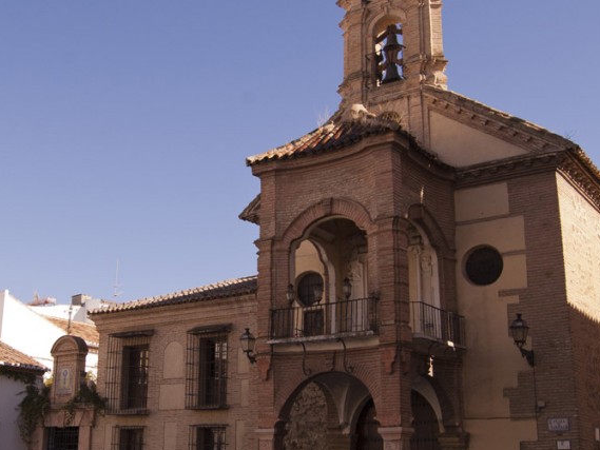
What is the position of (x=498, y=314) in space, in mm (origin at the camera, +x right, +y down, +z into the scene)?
(3914, 1777, 17479)

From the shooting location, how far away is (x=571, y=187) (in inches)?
723

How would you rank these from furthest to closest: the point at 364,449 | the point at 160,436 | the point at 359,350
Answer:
the point at 160,436 > the point at 364,449 > the point at 359,350

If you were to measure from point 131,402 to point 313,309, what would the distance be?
7.83m

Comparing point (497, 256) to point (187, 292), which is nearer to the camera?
point (497, 256)

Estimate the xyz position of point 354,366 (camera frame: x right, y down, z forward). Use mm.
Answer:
(1006, 2616, 16113)

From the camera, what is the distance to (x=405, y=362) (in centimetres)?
1554

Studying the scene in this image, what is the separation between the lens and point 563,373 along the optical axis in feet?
54.0

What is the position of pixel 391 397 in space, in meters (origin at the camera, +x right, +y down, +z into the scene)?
(1.61, 3.04, 15.38)

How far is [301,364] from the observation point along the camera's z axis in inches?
661

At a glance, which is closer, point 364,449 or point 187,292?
point 364,449

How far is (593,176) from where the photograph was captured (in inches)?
748

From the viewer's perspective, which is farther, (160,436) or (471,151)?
(160,436)

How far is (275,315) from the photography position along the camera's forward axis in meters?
17.0

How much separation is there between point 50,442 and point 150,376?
4.38 m

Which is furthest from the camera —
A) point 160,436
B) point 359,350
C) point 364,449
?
point 160,436

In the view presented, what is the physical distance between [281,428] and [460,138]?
7.26 meters

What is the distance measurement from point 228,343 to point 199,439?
256 centimetres

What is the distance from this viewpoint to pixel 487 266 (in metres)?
18.0

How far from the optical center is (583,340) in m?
17.3

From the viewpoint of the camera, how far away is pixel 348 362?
638 inches

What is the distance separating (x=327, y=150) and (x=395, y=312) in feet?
12.1

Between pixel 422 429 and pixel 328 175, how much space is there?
5662 mm
